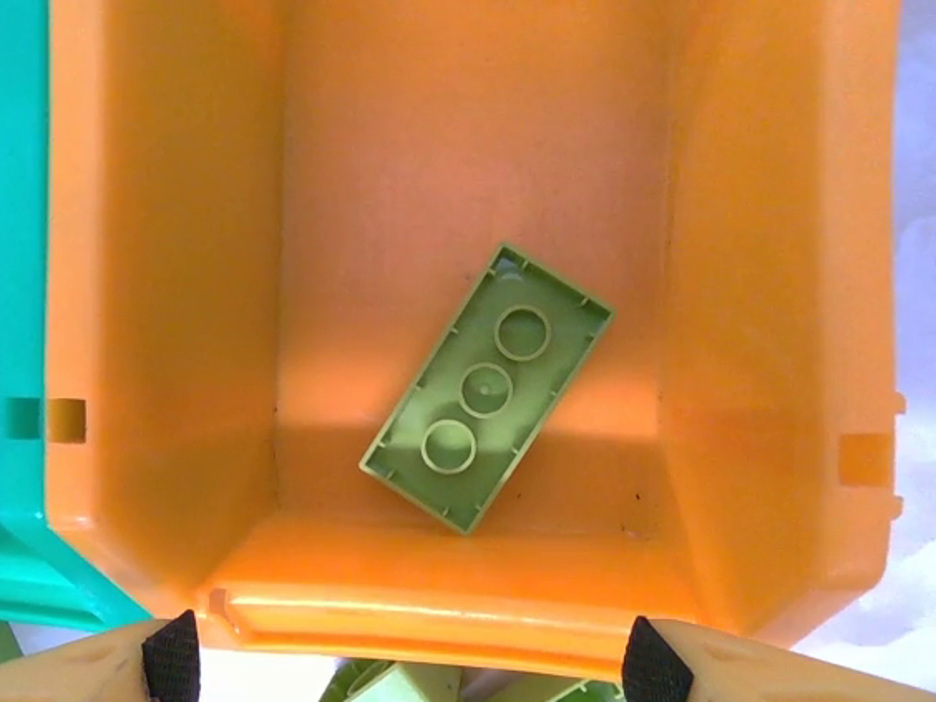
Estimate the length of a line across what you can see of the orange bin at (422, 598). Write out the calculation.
Physical span ≈ 12.7 cm
Edge pixels: (48, 341), (893, 341)
Apparent span = 893 - 48 = 845 px
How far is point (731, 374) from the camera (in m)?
0.13
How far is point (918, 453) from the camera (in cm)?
15.5
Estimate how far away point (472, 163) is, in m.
0.17
